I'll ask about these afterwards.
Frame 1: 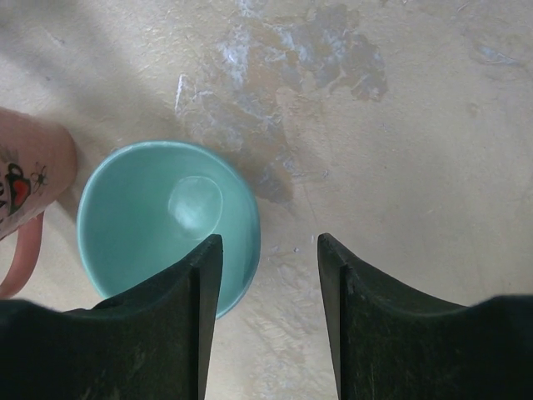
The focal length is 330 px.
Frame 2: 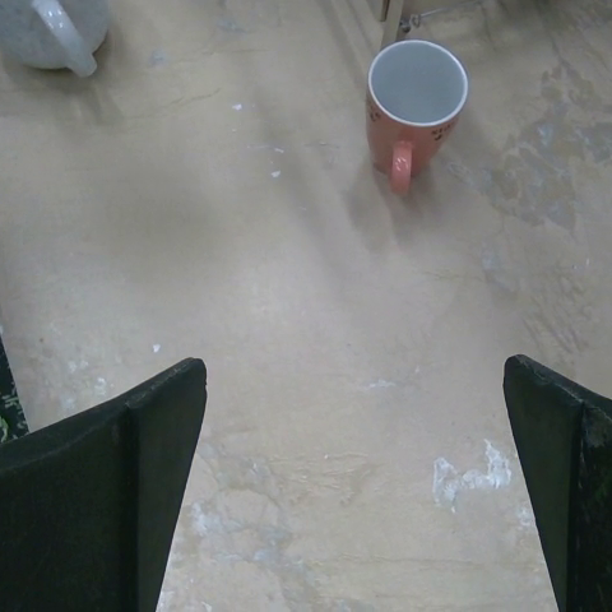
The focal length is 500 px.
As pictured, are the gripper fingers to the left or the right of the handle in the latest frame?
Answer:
left
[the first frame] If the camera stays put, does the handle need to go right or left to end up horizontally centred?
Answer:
right
